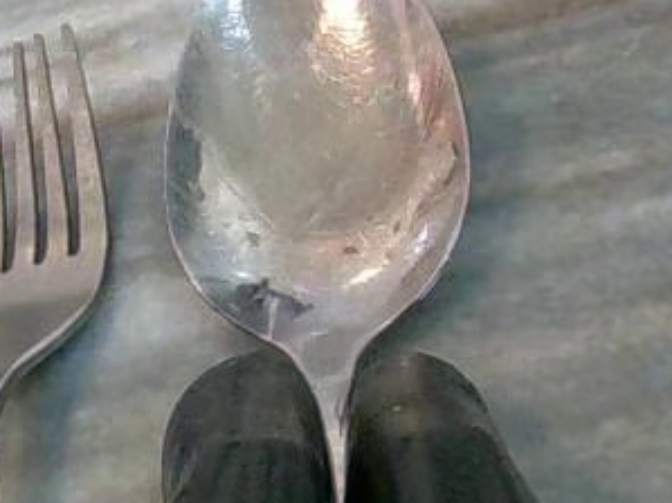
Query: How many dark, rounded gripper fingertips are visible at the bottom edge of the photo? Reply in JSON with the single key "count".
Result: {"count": 2}
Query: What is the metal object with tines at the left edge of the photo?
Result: A fork
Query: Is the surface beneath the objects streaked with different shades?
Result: Yes, it is streaked
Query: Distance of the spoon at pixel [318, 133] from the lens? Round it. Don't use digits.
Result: five inches
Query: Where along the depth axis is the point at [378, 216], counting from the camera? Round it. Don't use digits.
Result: five inches
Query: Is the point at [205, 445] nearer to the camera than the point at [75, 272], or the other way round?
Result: the point at [205, 445]
